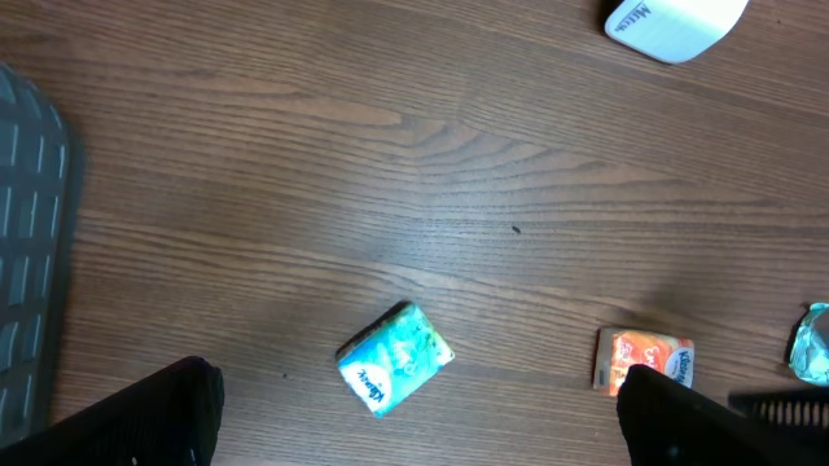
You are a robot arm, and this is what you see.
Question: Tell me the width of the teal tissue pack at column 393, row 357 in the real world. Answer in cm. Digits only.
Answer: 7

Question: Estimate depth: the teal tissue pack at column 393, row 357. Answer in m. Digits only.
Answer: 0.31

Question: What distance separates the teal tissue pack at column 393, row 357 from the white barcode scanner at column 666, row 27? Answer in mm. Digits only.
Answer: 346

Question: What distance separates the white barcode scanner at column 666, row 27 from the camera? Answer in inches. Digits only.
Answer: 14

